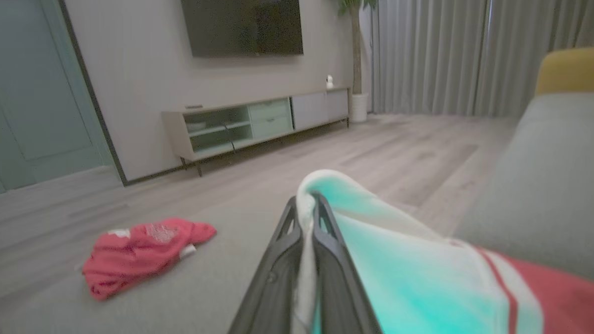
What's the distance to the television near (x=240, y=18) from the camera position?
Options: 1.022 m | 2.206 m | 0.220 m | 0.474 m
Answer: 2.206 m
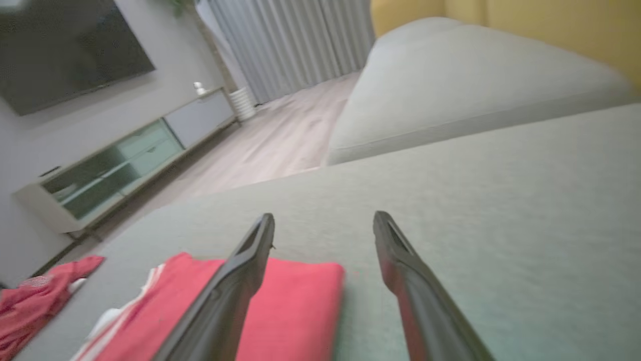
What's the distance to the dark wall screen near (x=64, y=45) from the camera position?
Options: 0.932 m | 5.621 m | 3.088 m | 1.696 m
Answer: 1.696 m
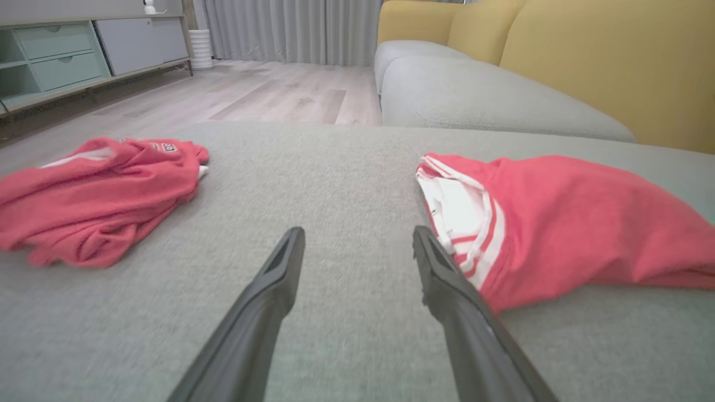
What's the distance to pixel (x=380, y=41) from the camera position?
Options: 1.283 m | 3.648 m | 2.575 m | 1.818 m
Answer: 2.575 m
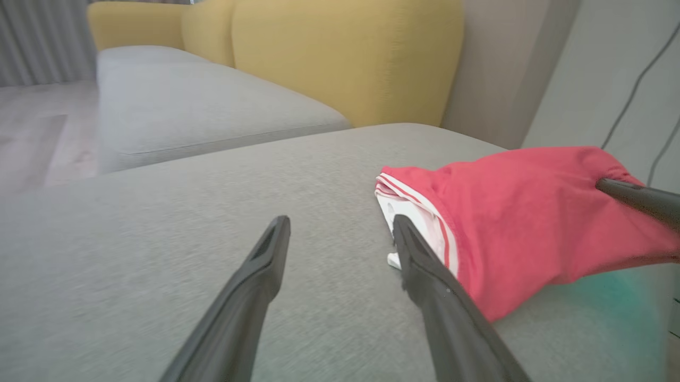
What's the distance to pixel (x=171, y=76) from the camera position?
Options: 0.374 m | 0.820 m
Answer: 0.820 m
